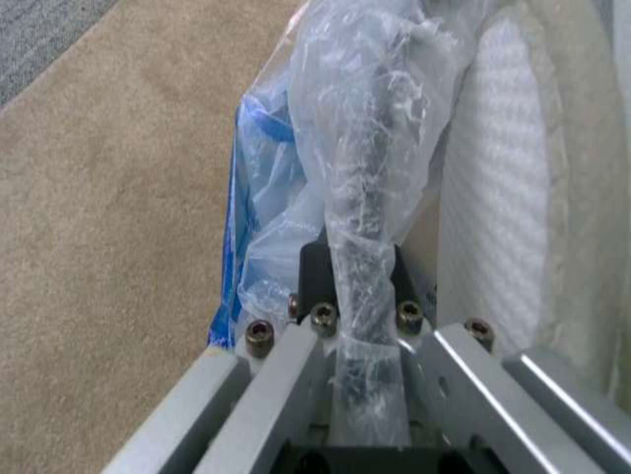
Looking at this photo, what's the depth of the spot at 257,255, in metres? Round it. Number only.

0.17

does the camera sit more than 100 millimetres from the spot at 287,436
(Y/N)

N

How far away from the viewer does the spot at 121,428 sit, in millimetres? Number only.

308

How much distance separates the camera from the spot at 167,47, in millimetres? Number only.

529

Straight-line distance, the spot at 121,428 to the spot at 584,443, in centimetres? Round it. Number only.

36

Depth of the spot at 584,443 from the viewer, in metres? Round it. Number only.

0.06

